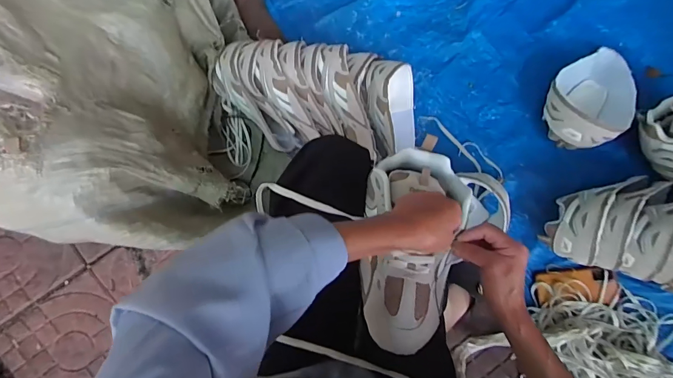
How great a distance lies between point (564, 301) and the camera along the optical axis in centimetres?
77.8

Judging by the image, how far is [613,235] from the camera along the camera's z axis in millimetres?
654

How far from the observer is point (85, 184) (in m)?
0.568

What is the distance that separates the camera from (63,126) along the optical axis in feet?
1.838

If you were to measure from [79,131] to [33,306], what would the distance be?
49.6cm

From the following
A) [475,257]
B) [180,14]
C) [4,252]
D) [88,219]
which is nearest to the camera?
[475,257]

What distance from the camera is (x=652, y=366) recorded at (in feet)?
2.363

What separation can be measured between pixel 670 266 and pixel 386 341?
1.906 feet

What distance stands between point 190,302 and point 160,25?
2.067 ft

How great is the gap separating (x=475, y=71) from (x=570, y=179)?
1.047 ft

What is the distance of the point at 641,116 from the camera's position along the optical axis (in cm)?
73.8

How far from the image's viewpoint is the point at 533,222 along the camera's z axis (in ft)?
2.695

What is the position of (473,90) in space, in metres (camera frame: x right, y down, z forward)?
(0.315, -0.227, 0.876)

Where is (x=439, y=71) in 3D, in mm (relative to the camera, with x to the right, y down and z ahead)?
(236, -270, 875)

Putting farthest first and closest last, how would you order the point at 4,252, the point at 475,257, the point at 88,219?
the point at 4,252
the point at 88,219
the point at 475,257

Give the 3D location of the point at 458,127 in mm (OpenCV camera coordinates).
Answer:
(275, -139, 857)

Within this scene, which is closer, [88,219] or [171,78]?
[88,219]

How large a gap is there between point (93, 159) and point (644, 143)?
99.5 cm

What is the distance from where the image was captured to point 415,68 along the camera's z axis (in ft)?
2.958

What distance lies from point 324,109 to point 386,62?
0.162m

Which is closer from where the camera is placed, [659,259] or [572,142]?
[659,259]

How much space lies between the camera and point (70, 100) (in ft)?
1.920

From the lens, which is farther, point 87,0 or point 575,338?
point 575,338
